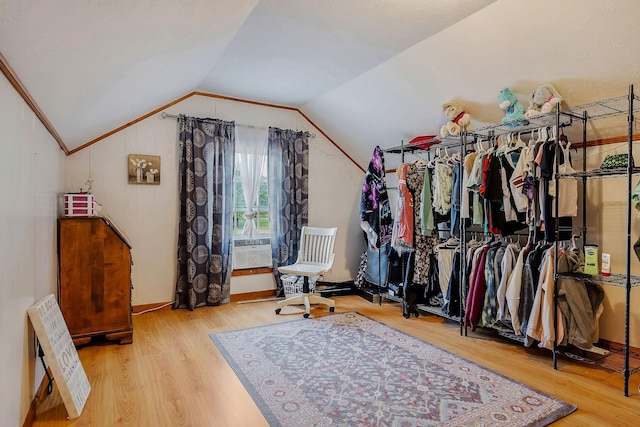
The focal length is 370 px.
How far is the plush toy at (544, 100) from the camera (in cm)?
263.0
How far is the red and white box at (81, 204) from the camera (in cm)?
293.2
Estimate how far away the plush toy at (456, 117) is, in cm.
327.5
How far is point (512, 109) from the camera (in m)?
2.85
